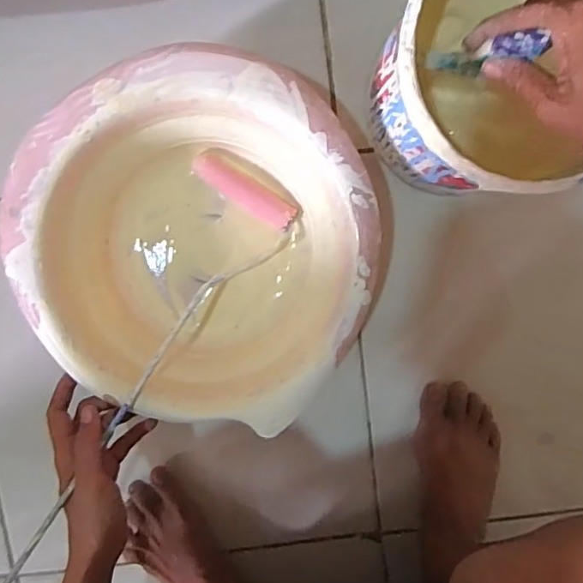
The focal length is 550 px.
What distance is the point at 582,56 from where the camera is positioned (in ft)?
1.028

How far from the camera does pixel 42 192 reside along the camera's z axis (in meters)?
0.428

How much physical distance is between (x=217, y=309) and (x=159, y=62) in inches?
9.20

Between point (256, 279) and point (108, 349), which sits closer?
point (108, 349)

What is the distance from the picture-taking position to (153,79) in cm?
41.5

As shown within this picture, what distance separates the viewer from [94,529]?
408mm

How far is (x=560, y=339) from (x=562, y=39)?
0.359 metres

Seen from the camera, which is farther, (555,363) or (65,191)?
(555,363)

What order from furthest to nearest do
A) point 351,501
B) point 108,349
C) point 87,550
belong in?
point 351,501 > point 108,349 > point 87,550

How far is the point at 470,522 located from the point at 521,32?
0.424 metres

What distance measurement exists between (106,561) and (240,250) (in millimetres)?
293

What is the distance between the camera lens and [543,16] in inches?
12.94

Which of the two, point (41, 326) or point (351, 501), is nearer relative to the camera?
point (41, 326)

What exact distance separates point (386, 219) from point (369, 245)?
0.383 feet

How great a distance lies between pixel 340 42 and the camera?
549mm

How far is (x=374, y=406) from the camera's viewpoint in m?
0.573

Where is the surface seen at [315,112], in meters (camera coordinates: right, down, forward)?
(0.018, -0.140, 0.436)

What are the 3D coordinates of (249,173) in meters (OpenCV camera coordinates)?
(-0.040, -0.110, 0.519)

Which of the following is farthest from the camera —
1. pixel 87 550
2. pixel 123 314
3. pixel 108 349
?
pixel 123 314

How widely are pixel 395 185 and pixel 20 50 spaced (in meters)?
0.417

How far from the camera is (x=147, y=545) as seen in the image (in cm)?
55.4

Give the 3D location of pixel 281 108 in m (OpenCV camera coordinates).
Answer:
(-0.008, -0.143, 0.433)

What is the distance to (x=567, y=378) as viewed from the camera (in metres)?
0.594
